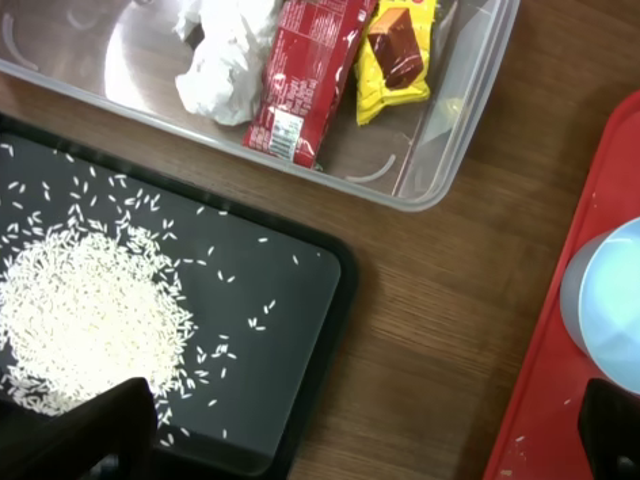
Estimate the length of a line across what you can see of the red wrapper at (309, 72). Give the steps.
Actual size ~ 4.7 cm
Edges: (270, 57), (345, 86)
Size in the image = sqrt((345 - 270)**2 + (86 - 57)**2) = 80 px
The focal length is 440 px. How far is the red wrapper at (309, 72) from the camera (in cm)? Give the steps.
Depth = focal length * actual size / size in the image = 440 * 4.7 / 80 = 25.9 cm
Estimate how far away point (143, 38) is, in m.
0.29
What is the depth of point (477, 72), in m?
0.23
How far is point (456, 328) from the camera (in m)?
0.32
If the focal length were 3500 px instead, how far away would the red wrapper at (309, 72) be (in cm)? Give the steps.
Depth = focal length * actual size / size in the image = 3500 * 4.7 / 80 = 205.6 cm
